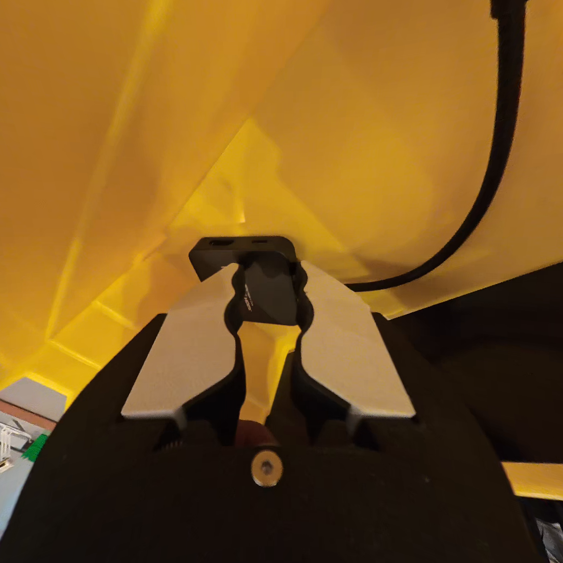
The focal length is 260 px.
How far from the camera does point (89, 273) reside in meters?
0.10

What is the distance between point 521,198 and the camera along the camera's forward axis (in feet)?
0.35

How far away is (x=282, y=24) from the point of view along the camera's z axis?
7.7 centimetres

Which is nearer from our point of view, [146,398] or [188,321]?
[146,398]

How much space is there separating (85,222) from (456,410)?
4.45 inches

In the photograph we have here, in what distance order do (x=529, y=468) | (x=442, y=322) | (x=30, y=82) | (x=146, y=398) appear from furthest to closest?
1. (x=529, y=468)
2. (x=442, y=322)
3. (x=146, y=398)
4. (x=30, y=82)

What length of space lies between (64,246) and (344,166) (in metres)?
0.10

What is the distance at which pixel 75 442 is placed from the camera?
54mm

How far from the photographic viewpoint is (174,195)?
0.386 ft

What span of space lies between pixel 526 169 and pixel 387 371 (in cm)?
9.2

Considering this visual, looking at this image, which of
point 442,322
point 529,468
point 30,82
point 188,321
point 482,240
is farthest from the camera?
point 529,468

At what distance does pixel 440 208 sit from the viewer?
0.11m

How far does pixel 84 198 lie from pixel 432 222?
13.0 centimetres

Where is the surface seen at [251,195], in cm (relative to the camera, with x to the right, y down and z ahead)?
(-1.5, -4.1, 12.6)

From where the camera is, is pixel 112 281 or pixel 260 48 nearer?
pixel 260 48

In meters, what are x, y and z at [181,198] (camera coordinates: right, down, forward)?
(-0.050, -0.041, 0.127)

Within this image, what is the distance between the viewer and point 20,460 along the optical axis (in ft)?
10.16

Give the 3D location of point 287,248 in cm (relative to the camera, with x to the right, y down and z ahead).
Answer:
(0.3, -1.7, 13.6)

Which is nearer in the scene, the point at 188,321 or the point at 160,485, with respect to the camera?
the point at 160,485

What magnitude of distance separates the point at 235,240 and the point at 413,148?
8.9cm

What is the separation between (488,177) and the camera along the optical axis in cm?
10.0

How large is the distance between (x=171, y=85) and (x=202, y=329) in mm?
67

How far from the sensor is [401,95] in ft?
0.29
